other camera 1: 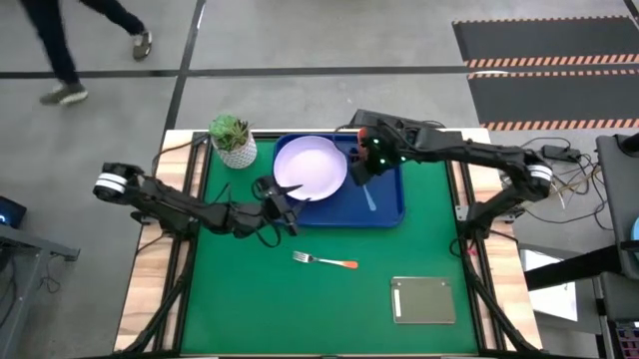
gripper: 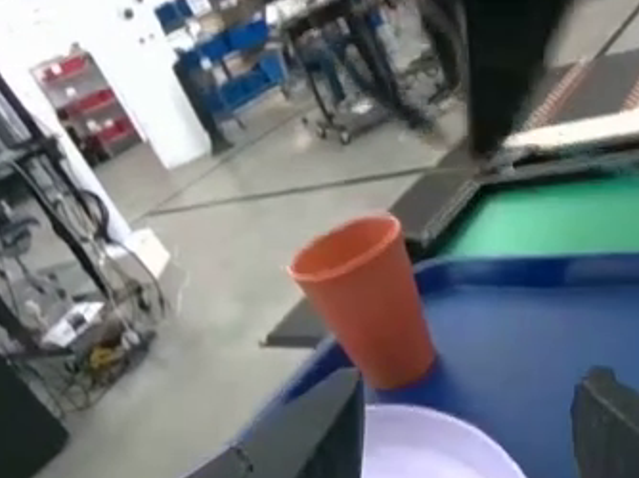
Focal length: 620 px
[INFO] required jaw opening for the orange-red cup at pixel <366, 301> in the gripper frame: 6.7 centimetres
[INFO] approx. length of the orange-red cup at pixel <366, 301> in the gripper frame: 12.5 centimetres
